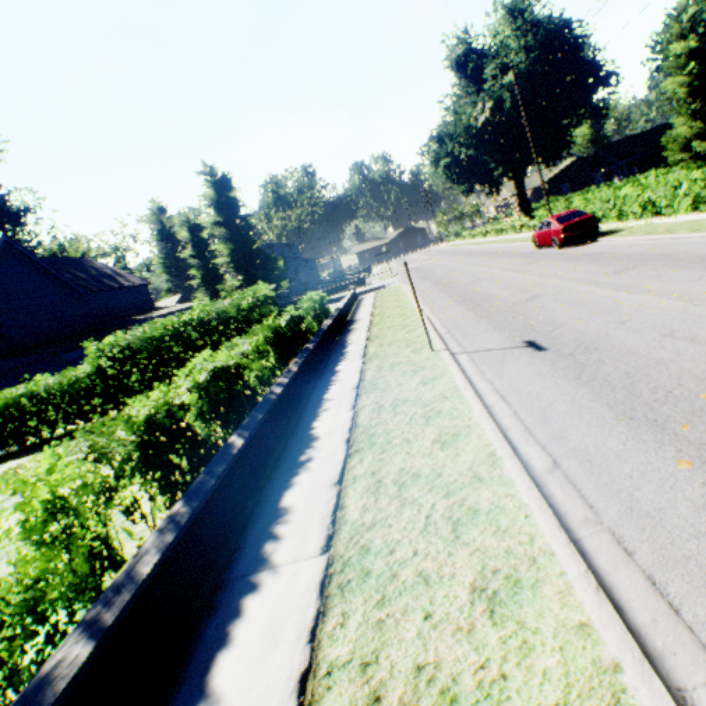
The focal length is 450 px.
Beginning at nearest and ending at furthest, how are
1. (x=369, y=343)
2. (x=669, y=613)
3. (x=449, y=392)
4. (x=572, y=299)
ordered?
1. (x=669, y=613)
2. (x=449, y=392)
3. (x=572, y=299)
4. (x=369, y=343)

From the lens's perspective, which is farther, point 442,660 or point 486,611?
point 486,611

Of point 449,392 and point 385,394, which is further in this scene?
point 385,394

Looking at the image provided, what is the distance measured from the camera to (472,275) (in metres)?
23.2

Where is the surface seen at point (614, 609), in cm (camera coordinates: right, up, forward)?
(175, -169, 310)

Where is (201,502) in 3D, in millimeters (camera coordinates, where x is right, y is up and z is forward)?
(-1658, -1623, 5045)

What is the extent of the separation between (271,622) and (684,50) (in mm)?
42384

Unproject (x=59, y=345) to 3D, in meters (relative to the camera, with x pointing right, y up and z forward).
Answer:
(-17.78, 0.57, 27.22)

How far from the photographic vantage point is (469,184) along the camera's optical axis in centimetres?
5882

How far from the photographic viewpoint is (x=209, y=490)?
528 cm

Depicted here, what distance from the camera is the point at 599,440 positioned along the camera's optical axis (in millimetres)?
5012

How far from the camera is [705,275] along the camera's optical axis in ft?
31.4

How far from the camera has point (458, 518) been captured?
436 cm

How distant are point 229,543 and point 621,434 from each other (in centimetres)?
458

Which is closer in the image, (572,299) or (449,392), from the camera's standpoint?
(449,392)

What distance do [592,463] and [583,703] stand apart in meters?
2.57

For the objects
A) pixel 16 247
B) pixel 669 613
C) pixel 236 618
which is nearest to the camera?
pixel 669 613

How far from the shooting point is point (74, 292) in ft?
109

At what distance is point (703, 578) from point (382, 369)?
7.73 m

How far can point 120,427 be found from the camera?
17.8 ft

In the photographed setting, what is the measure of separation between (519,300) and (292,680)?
12.1 metres

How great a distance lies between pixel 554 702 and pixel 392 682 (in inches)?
38.3

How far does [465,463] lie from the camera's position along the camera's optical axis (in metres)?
5.26
